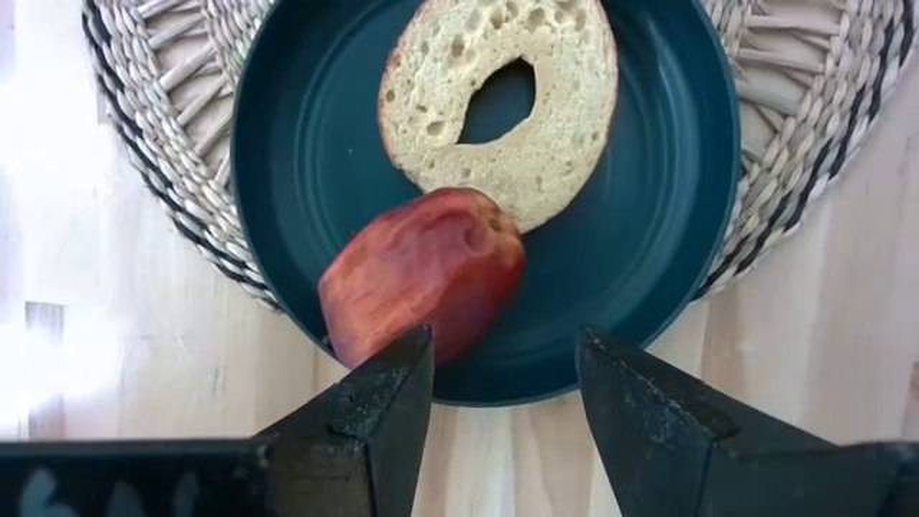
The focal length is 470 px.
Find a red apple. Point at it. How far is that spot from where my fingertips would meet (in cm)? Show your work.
Where the fingertips would meet: pixel (506, 344), depth ≈ 11.0 cm
Red apple: pixel (428, 266), depth ≈ 15.2 cm
Ahead = object depth − fingertip depth = 15.2 − 11.0 = 4.2 cm
Right of the fingertips ≈ -2.1 cm
Down from the fingertips ≈ -1.8 cm
Distance = √(ahead² + right² + down²) = √(4.2² + (-2.1)² + (-1.8)²) = 5.0 cm
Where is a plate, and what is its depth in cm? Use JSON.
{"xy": [621, 256], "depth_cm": 18.9}
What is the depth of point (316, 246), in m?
0.205
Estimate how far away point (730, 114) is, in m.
0.166
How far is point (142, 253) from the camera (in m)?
0.237
